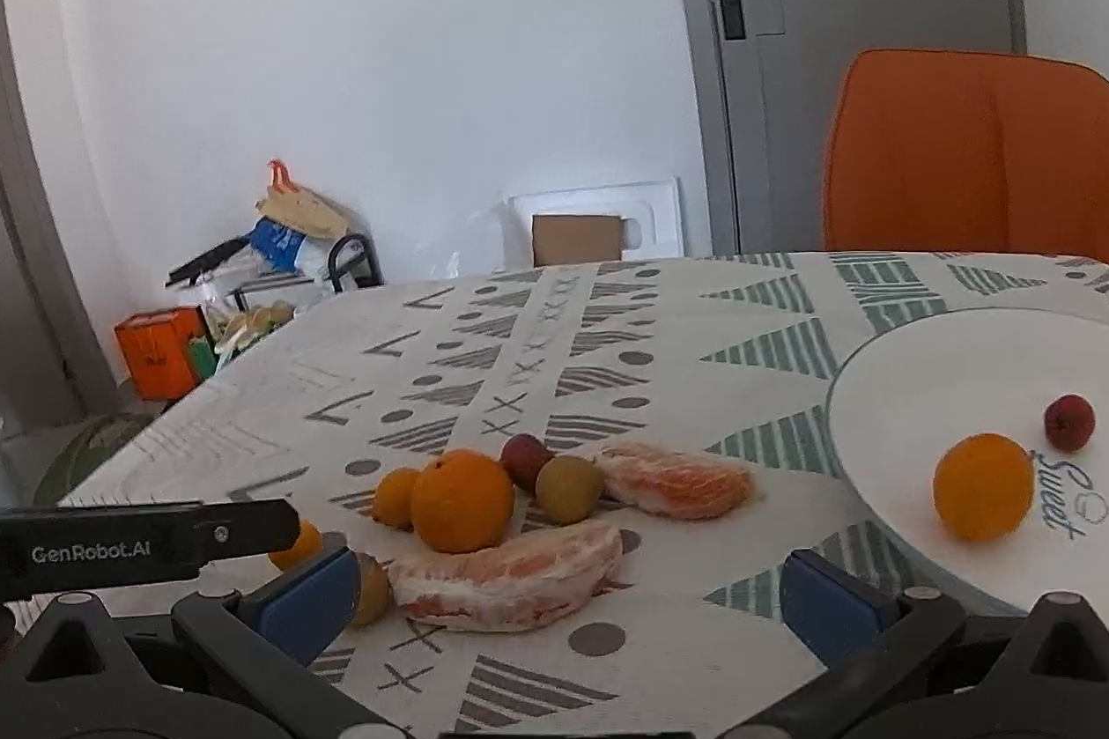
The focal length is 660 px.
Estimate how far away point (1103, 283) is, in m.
0.336
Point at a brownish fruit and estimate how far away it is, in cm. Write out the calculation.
Pixel: (570, 483)
Edges: (536, 480), (598, 500)
Size in pixels = √((598 − 536)² + (500 − 480)²) = 65 px
Real size ≈ 2.5 cm
Depth = focal length × real size ÷ size in pixels = 660 × 2.5 ÷ 65 = 25.4 cm
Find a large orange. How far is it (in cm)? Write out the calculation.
Pixel: (462, 495)
Edges: (410, 501), (513, 501)
Size in pixels = 513 − 410 = 103 px
Real size ≈ 3.9 cm
Depth = focal length × real size ÷ size in pixels = 660 × 3.9 ÷ 103 = 25.0 cm
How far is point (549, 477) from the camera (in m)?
0.254
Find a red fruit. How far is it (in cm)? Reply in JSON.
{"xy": [1068, 423], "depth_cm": 21.5}
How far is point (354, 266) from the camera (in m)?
1.809
